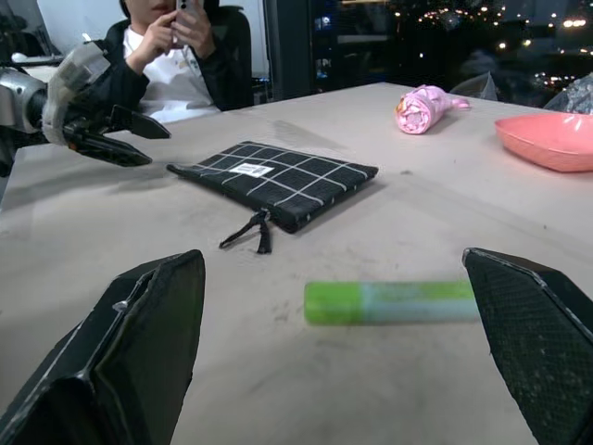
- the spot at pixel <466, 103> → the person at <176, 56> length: 698mm
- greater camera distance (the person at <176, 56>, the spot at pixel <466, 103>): the person at <176, 56>
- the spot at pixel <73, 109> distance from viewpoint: 392mm
